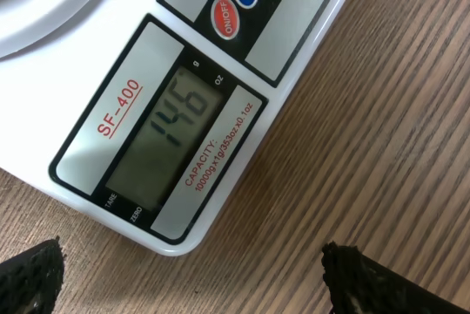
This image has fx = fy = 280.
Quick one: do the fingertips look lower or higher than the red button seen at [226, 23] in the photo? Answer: Lower.
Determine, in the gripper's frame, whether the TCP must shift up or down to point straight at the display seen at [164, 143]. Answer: up
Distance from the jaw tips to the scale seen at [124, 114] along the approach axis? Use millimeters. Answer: 26
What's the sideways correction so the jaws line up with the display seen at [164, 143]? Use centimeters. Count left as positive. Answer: 1.3
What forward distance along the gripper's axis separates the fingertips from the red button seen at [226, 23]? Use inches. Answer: 1.8
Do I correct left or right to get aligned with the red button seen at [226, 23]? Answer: right
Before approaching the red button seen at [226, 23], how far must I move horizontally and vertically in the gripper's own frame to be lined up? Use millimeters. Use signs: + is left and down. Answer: [-10, -71]
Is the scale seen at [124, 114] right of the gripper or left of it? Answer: left
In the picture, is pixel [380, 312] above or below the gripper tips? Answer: Below.
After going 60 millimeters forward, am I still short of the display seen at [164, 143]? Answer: No.
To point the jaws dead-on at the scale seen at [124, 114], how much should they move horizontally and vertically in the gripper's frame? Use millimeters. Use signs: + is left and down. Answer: [27, -42]
